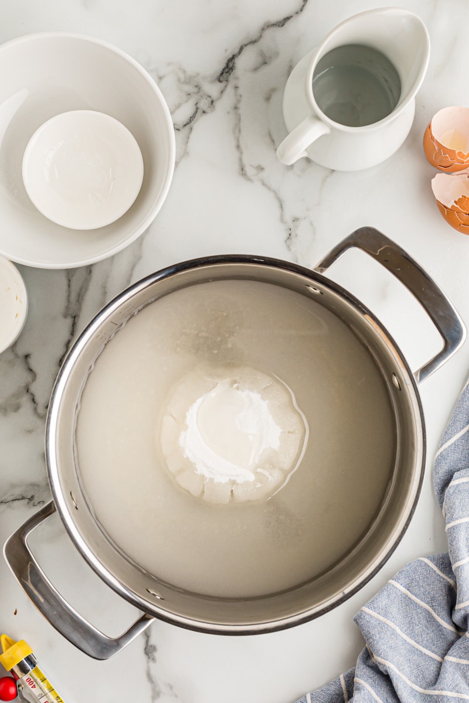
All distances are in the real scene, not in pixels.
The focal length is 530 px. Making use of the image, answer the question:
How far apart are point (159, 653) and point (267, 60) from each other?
2.39ft

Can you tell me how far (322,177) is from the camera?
2.10ft

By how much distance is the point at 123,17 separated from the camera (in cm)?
62

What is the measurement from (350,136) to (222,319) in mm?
236

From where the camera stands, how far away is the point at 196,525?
60 centimetres

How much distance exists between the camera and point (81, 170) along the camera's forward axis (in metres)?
0.61

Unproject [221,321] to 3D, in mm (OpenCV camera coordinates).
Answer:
(-15, -34, 611)

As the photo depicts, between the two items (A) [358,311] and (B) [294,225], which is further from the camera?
(B) [294,225]

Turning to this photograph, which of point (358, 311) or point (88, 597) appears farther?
point (88, 597)

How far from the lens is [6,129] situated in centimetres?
60

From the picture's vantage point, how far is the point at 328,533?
602 millimetres

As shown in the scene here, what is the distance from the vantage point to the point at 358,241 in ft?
1.86

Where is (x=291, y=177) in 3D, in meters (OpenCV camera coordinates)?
(0.07, -0.21, 0.64)

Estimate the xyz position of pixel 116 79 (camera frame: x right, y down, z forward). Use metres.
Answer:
(-0.13, -0.30, 0.58)

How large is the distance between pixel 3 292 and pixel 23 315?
0.14 ft

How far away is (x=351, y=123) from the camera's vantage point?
612 mm

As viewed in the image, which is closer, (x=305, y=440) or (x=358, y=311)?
(x=358, y=311)

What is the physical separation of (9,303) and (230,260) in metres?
0.29

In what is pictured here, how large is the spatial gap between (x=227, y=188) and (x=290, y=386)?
249mm

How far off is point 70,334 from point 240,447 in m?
0.24

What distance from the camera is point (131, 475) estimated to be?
0.60m
